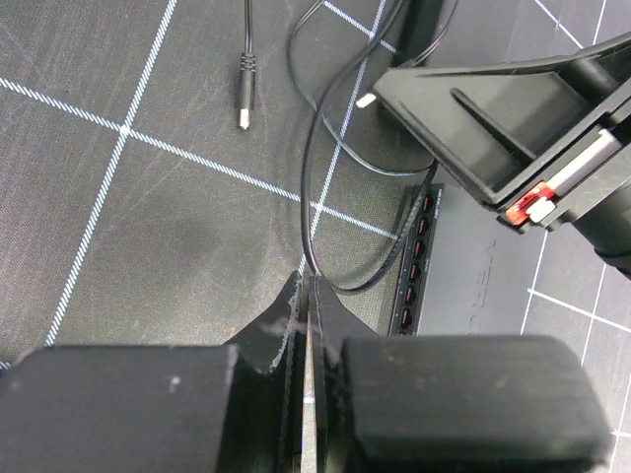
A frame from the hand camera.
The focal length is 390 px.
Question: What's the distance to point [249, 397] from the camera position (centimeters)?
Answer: about 4.6 cm

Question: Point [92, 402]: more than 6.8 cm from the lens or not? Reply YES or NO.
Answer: NO

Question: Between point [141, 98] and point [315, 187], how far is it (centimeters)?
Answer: about 9.7 cm

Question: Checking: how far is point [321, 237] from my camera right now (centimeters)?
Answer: about 22.2 cm

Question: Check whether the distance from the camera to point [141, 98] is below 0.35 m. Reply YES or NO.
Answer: YES

